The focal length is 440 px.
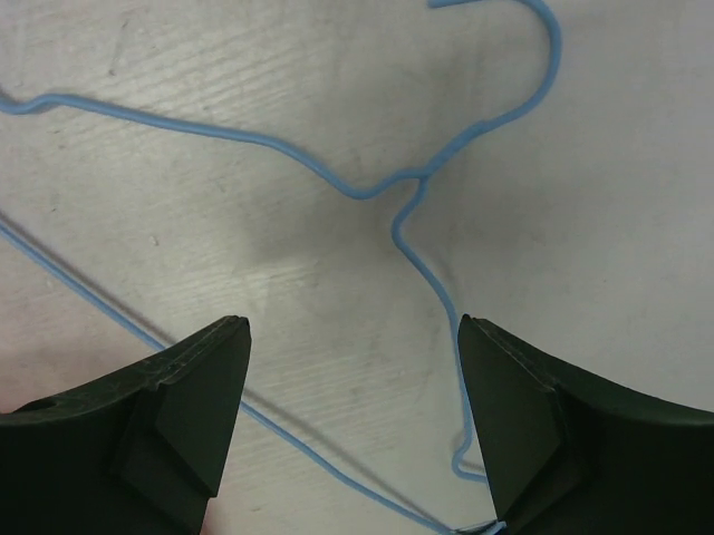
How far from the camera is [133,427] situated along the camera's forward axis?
7.6cm

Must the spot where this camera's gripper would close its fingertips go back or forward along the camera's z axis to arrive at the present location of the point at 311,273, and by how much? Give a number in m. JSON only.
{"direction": "forward", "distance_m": 0.051}

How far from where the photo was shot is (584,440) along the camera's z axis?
0.066 m

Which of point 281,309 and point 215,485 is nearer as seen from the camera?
point 215,485

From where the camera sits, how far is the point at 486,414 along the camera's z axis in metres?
0.117

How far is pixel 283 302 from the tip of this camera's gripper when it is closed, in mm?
63

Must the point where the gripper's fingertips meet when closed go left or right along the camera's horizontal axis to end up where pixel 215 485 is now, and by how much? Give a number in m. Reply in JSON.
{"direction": "left", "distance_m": 0.034}

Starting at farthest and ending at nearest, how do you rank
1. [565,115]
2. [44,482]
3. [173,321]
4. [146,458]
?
[173,321] > [565,115] > [146,458] > [44,482]

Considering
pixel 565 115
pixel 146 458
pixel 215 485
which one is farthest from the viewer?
pixel 565 115

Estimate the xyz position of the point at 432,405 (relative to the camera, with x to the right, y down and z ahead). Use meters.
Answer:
(0.040, 0.073, 0.229)

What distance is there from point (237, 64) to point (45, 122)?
0.080 m

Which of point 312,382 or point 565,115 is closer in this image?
point 565,115

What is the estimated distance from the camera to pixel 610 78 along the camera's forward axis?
17.7 cm

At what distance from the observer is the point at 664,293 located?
0.213 m

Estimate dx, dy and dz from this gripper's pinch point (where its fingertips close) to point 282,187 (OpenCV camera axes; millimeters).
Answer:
(-27, -52, 37)

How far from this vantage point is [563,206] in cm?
19.5

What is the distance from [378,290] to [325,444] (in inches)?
3.68

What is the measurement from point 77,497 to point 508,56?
189 mm

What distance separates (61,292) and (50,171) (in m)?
0.055

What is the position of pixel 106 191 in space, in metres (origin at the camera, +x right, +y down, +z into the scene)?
(-0.104, -0.031, 0.183)

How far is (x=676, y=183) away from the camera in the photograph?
0.193m

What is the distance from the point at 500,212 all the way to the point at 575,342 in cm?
8.2

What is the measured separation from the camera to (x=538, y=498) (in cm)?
8.4

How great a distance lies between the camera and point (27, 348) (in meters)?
0.206

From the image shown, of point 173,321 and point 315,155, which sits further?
point 173,321

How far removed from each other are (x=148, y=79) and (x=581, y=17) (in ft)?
0.556

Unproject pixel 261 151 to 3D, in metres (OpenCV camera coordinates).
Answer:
(-0.038, -0.047, 0.180)
